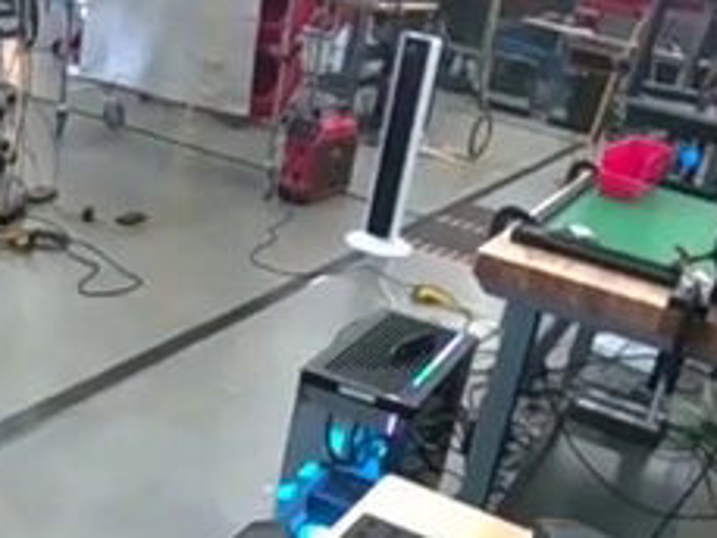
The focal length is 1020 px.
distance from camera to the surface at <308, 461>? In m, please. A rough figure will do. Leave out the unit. 2.0
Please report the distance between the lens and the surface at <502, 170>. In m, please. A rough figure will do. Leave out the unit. 5.8
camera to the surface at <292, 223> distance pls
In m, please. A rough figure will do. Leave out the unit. 4.7
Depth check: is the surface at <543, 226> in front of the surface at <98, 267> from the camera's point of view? yes
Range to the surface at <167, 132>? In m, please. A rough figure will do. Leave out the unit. 5.6
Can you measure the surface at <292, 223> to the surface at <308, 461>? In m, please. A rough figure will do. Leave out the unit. 2.8
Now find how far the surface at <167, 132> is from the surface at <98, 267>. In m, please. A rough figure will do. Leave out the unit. 2.1
